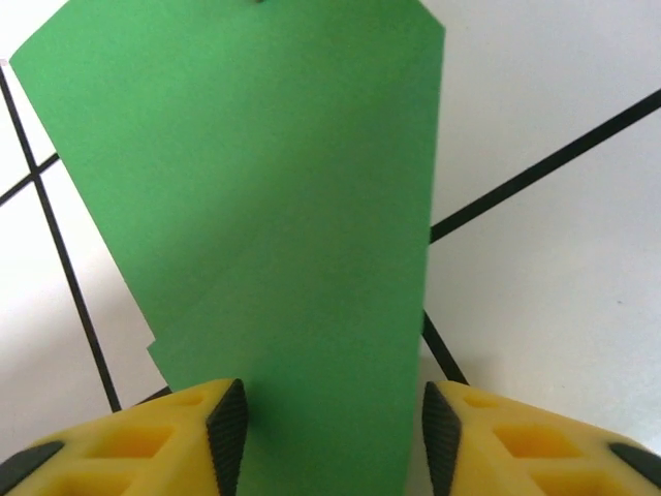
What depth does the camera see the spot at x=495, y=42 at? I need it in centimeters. 11.0 centimeters.
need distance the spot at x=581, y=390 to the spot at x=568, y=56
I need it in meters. 0.083 meters.
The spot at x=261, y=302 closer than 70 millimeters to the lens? No.
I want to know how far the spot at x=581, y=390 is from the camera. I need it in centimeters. 9.3 centimeters.
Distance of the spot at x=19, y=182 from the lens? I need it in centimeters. 16.0 centimeters.
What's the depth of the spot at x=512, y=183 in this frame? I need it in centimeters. 10.4 centimeters.
